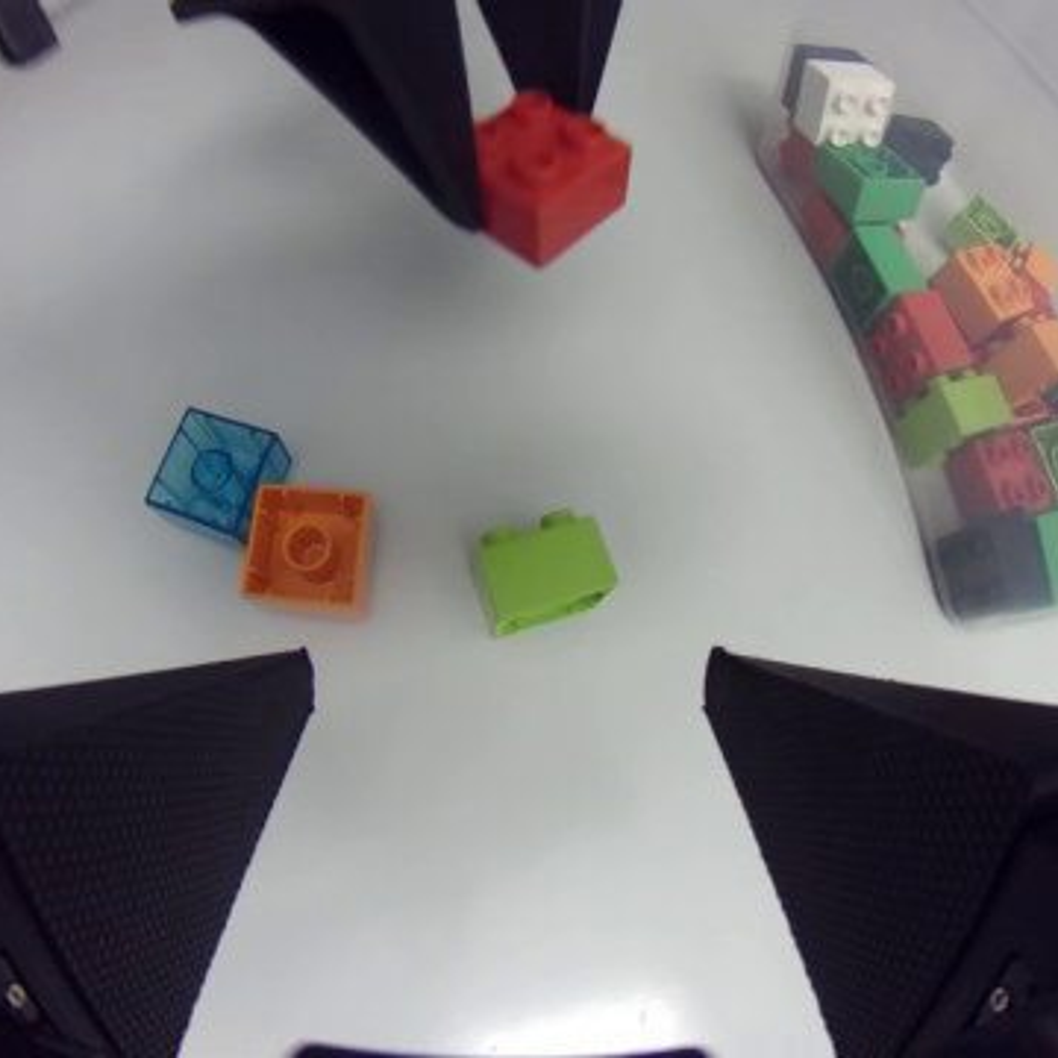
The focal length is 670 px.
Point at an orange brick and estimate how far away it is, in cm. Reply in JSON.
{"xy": [310, 551], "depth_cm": 17.8}
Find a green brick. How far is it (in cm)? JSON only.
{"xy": [545, 571], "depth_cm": 16.2}
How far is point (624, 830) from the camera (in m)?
0.17
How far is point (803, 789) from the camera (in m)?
0.07
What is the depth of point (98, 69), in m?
0.27
